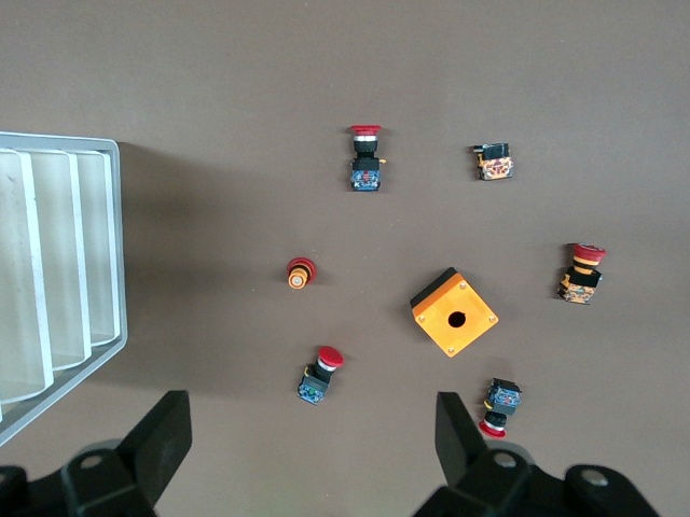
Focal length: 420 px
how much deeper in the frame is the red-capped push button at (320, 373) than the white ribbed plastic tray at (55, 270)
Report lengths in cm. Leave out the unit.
12
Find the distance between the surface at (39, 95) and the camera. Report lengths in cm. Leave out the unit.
52
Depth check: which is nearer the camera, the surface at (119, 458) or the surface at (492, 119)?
surface at (119, 458)
